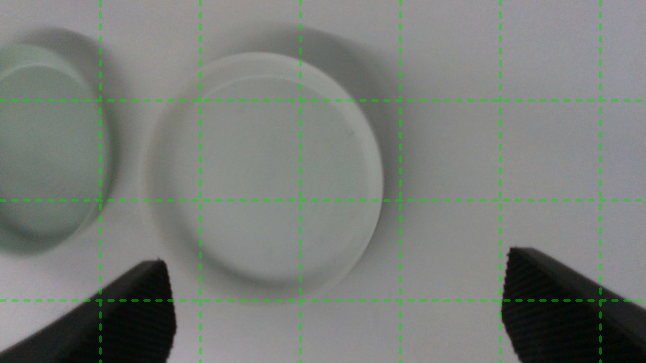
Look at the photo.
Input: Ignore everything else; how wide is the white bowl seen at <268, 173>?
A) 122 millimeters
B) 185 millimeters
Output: B
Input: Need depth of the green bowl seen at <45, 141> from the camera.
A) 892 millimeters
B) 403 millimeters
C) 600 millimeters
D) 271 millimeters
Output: B
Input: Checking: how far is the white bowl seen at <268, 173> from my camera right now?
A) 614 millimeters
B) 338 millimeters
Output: B
